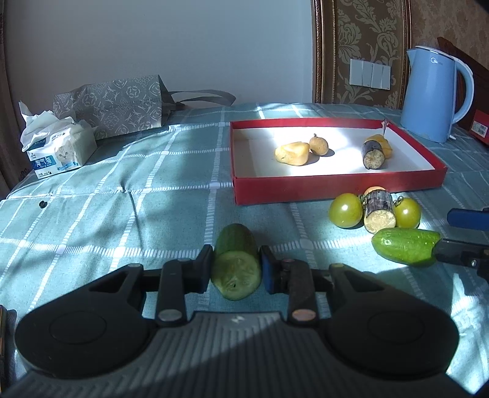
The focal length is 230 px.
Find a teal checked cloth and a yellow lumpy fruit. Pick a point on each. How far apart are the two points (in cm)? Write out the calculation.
Teal checked cloth: pixel (128, 171), depth ≈ 32.2 cm
Yellow lumpy fruit: pixel (291, 153), depth ≈ 29.2 cm
Gap in the image plane ≈ 24.0 cm
Depth gap = 32.2 − 29.2 = 3.0 cm
Total distance = √(gap in the image plane² + depth gap²) = √(24.0² + 3.0²) = 24.2 cm
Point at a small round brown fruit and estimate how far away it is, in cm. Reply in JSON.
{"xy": [318, 145], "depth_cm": 31.1}
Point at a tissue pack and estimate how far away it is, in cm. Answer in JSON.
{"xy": [60, 150], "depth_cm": 32.1}
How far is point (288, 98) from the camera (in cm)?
71.4
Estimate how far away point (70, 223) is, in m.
0.234
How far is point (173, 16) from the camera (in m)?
0.540
